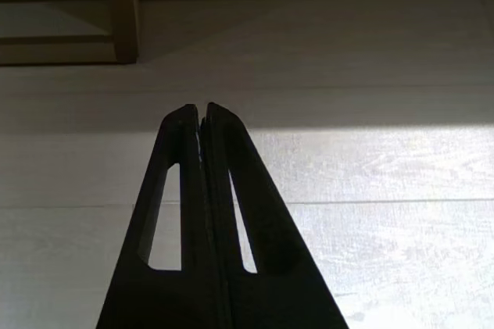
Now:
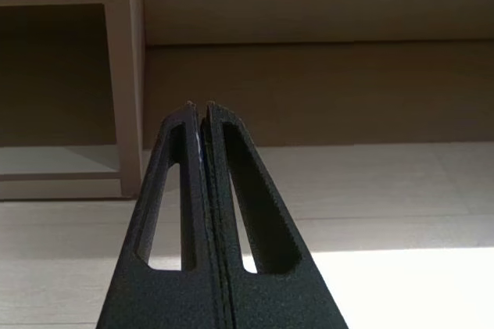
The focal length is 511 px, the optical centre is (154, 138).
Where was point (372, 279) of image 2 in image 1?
[394, 158]
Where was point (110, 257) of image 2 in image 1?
[106, 132]
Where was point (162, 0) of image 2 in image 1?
out of view
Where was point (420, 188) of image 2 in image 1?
[461, 51]
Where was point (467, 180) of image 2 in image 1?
out of view
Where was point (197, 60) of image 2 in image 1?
out of view
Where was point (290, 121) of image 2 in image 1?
out of view
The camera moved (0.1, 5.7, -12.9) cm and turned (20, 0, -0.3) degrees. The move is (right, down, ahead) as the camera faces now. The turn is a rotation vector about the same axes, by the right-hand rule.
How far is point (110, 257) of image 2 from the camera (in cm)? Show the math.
In image 1: (106, 132)
Lens distortion: small
Corrected for the turn = (106, 132) rotated by (-20, 0, 0.3) degrees = (103, 317)
Parallax in y = 317 − 257 = 60 px
Pixels from centre = 317 − 138 = 179 px
Depth = (focal length × move down − pixels from centre × move ahead) ÷ parallax = (511 × 5.7 − 179 × (-12.9)) ÷ 60 = (2912.7 − (-2309.1)) ÷ 60 = 5221.8 ÷ 60 = 87.0 cm
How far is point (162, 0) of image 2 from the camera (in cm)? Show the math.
In image 1: out of view, so can't triangulate
Depth ≈ 124.3 cm
